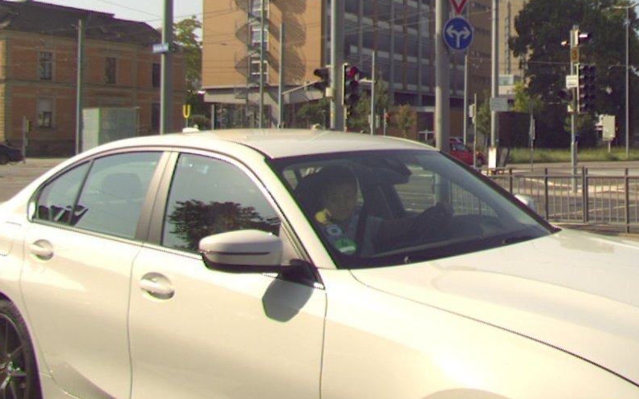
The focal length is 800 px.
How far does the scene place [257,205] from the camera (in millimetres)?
4815

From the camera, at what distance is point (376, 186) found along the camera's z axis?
4444mm

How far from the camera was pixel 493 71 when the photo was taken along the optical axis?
98.7ft

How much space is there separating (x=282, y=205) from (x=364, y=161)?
0.73m

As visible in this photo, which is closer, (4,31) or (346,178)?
(346,178)

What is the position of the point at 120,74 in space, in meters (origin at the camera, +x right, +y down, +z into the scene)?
(-19.07, -12.14, 82.50)

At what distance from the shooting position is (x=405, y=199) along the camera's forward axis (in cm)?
436

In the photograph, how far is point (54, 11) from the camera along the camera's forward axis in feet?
265

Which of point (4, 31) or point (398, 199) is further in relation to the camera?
point (4, 31)

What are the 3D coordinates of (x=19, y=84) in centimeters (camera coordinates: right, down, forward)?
(-2562, -1003, 7521)

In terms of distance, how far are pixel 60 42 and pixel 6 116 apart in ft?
27.0

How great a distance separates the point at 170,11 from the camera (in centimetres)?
2186

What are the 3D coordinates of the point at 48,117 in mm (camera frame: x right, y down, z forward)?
(-24075, -7525, 78208)

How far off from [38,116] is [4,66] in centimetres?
545

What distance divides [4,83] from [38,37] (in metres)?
4.95

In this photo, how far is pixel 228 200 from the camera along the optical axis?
466cm

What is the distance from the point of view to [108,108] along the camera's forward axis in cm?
8161

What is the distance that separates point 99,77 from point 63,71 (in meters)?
3.40

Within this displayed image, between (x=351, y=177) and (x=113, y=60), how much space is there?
81.0m

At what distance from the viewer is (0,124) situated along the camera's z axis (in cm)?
7461
